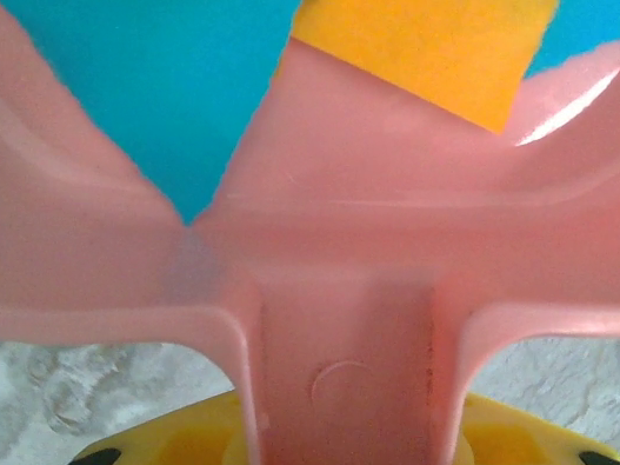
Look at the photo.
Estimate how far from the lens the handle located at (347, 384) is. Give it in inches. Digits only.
2.4
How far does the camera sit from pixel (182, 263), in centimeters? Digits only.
6.3
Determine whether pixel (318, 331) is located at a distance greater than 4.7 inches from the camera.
no
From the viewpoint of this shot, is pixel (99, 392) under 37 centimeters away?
yes
